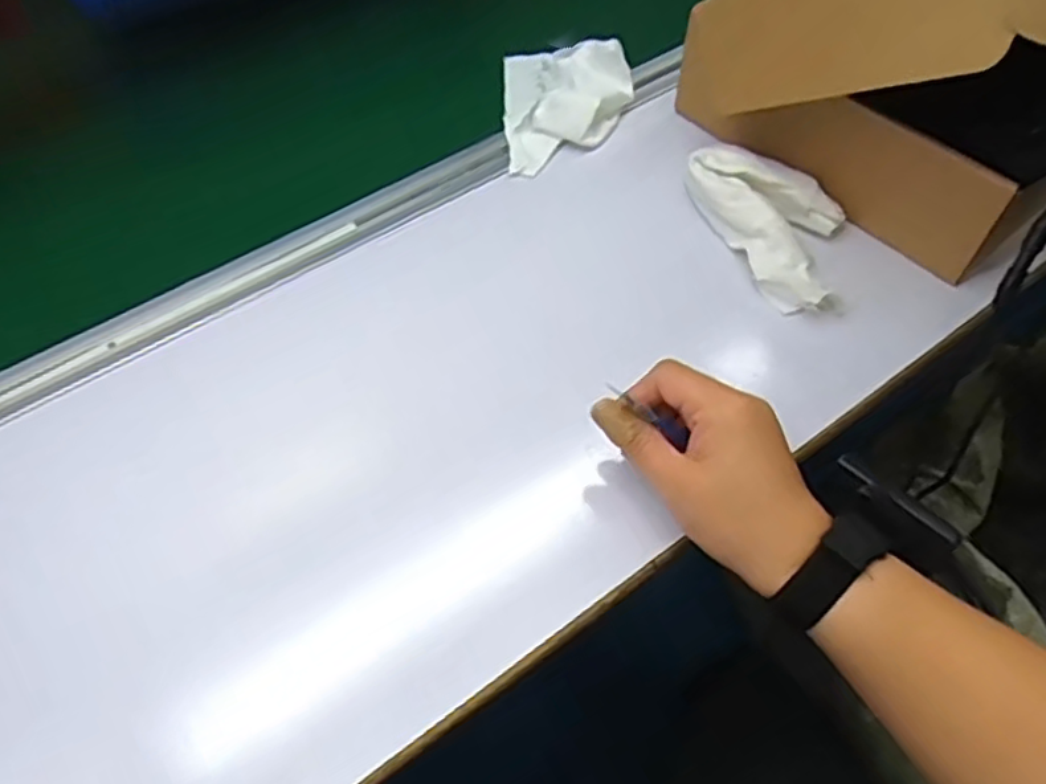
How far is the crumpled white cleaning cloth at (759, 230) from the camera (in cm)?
54.6
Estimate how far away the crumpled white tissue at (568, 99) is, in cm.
63.8
